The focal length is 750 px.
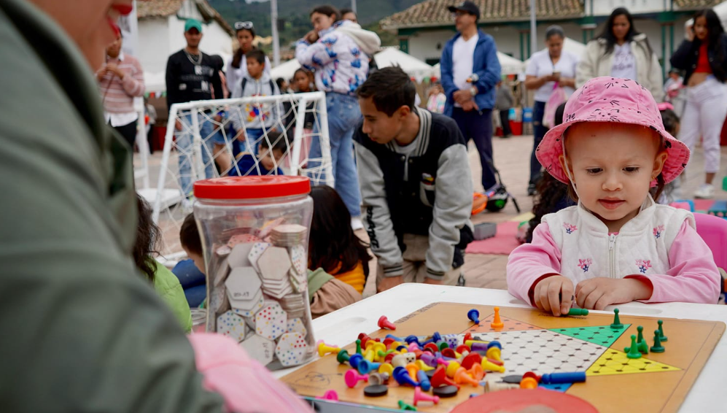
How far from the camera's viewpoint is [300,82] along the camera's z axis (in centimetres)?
924

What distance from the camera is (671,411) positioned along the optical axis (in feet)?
3.45

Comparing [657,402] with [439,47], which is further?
[439,47]

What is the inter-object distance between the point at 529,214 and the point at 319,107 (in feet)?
8.04

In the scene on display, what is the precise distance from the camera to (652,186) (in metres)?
2.45

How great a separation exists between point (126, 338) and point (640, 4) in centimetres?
3684

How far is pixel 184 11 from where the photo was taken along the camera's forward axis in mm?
36995

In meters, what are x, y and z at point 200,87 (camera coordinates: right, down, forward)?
(-1.68, -1.23, 7.83)

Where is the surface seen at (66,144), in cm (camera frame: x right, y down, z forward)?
(-21, -4, 54)

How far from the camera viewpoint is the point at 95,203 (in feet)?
1.82

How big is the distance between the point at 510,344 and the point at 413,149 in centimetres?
269

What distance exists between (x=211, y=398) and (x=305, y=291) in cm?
83

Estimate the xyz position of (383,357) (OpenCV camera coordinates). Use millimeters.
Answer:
(37, 279, 1374)

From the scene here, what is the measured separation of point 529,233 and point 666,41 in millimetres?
31101

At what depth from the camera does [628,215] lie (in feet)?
7.37

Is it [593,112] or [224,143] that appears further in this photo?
[224,143]

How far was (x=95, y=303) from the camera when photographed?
495 mm

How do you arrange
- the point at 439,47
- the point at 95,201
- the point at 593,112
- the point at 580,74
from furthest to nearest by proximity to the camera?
the point at 439,47 → the point at 580,74 → the point at 593,112 → the point at 95,201

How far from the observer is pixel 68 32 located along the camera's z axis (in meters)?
0.71

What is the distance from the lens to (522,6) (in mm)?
35098

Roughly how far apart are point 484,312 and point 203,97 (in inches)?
260

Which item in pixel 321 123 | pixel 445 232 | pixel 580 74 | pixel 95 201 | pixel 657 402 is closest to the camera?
pixel 95 201

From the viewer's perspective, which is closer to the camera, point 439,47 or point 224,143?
point 224,143
